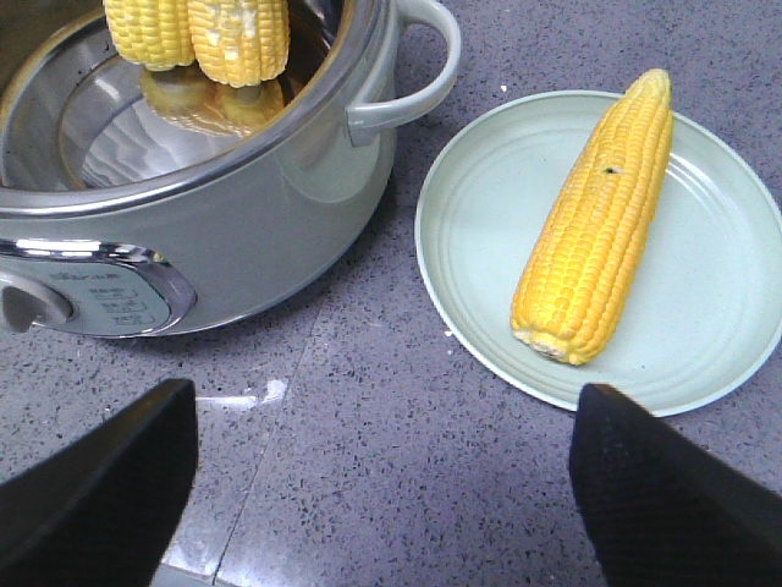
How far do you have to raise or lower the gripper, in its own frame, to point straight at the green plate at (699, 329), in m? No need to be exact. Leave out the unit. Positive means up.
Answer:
-0.07
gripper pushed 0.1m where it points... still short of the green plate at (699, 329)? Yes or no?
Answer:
yes
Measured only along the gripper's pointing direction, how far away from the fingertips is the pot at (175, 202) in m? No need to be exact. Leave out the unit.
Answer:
0.11
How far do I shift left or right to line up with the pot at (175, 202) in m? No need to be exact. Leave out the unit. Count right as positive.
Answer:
-0.08
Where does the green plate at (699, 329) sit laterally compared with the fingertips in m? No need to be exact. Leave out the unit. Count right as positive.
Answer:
0.16
